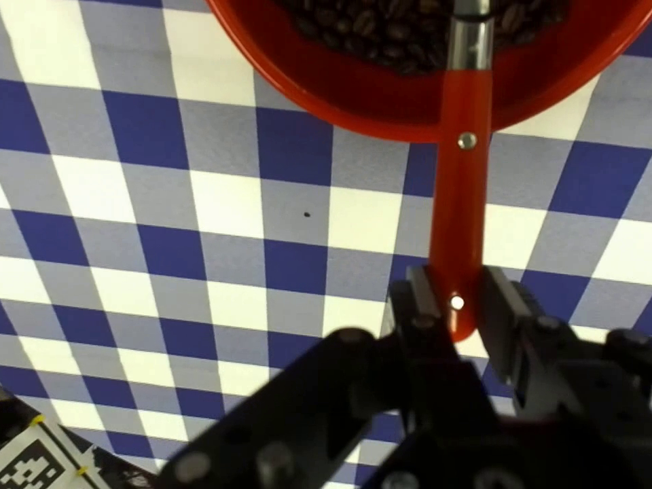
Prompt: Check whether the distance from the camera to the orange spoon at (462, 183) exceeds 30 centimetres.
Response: No.

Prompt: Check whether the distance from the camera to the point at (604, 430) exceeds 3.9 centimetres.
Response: Yes.

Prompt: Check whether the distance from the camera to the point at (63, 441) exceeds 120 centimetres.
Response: Yes.

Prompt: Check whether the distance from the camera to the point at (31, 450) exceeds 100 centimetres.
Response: Yes.

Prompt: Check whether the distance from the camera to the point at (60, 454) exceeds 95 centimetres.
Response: Yes.

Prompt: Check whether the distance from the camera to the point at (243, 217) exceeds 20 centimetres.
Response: Yes.

